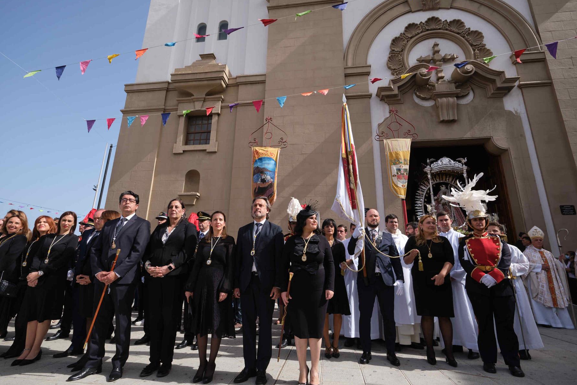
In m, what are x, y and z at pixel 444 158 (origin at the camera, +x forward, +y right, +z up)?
(9.72, 5.19, 1.13)

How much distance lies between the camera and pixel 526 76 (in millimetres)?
9685

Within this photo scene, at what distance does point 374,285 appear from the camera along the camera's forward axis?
4.10m

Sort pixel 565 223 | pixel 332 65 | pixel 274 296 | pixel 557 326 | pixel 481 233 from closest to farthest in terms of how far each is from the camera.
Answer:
pixel 274 296 < pixel 481 233 < pixel 557 326 < pixel 565 223 < pixel 332 65

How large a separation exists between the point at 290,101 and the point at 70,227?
7.88m

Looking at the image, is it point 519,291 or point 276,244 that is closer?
point 276,244

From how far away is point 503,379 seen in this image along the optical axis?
10.5 feet

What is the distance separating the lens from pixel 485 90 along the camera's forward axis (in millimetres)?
9768

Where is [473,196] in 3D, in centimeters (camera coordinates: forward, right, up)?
(409, 260, -6)

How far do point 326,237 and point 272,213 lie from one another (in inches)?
190

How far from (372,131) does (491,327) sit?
731 cm

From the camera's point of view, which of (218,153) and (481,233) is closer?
(481,233)

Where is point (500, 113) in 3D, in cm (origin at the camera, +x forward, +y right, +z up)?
(952, 690, 257)

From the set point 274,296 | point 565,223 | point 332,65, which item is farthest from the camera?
point 332,65

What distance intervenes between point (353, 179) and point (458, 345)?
296cm

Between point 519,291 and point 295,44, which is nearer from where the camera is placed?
point 519,291

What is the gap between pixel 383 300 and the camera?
404 cm

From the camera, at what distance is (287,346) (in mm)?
4724

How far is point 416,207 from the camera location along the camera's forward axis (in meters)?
9.77

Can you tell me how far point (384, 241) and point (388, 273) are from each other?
47 centimetres

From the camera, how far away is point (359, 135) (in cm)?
979

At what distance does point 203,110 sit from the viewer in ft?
37.1

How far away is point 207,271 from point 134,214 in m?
1.42
